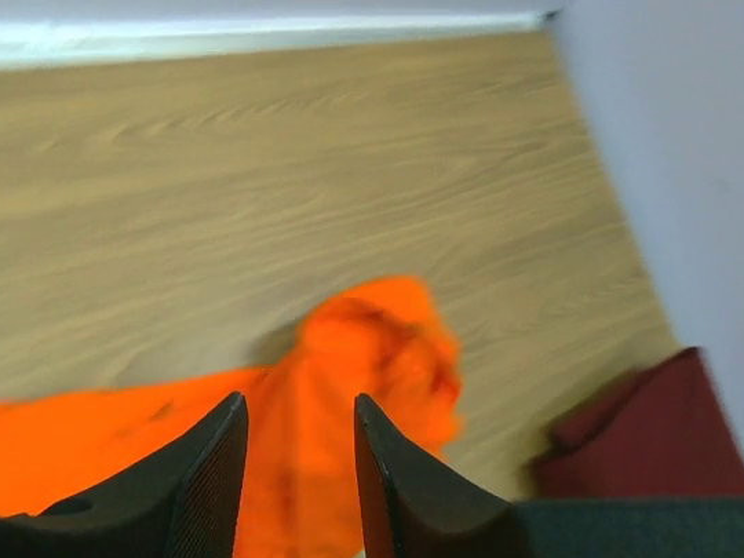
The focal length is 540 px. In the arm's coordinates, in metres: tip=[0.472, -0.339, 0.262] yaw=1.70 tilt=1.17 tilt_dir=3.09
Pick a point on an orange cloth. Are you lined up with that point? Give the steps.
Orange cloth: at (11, 458)
Spot straight below the gripper: (175, 449)
Error right in the image ~ -0.098 m
Error up in the image ~ -0.007 m
Image right, in the arm's axes = (cos(yaw), sin(yaw)) = (cos(1.70), sin(1.70)) = (-0.129, 0.992)
Image up, in the arm's axes = (-sin(yaw), cos(yaw)) = (-0.992, -0.129)
Move = error right * image right + error up * image up = -0.098 * (-0.129, 0.992) + (-0.007) * (-0.992, -0.129) = (0.020, -0.096) m
Target = tip + move = (0.472, -0.339) + (0.020, -0.096) = (0.492, -0.435) m
Distance to move = sqrt(0.020**2 + (-0.096)**2) = 0.098 m
Lined up (within 0.02 m)? 0.098 >= 0.02, so no
